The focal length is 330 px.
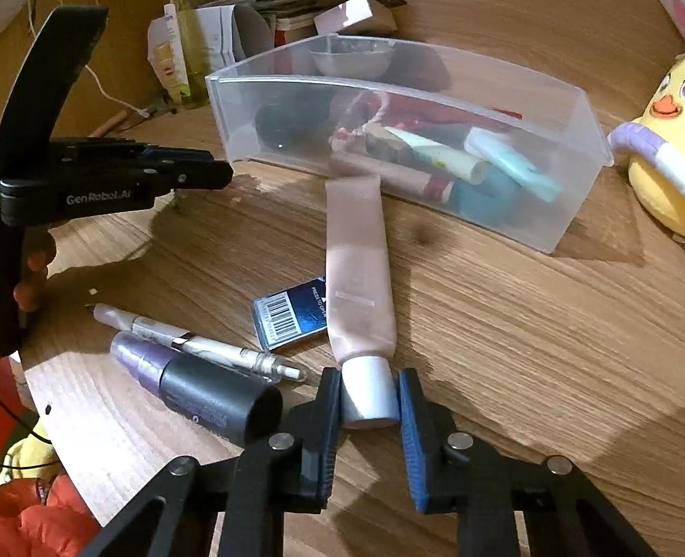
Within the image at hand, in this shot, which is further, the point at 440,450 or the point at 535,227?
the point at 535,227

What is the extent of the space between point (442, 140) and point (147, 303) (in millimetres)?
183

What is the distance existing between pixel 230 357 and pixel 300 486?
7.5cm

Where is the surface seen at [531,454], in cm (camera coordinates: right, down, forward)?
(7.5, 7.0, 10.0)

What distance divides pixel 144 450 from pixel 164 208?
0.17 m

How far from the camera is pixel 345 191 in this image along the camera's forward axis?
17.8cm

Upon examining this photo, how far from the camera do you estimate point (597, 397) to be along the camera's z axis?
11.0 centimetres

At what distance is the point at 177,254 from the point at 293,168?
0.337 ft

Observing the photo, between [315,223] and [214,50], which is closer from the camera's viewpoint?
[315,223]

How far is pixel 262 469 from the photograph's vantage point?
0.07 metres

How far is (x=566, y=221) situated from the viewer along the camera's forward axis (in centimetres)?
14.4

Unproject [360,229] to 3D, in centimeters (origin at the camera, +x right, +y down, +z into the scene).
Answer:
(0.9, -2.4, 15.9)

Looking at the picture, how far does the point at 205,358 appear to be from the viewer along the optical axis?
130 mm

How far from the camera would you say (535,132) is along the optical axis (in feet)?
0.40

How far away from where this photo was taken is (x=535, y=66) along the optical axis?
0.26 m

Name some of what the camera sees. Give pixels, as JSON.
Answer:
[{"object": "clear bin", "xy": [575, 120]}]

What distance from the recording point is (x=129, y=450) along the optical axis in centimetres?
10.9
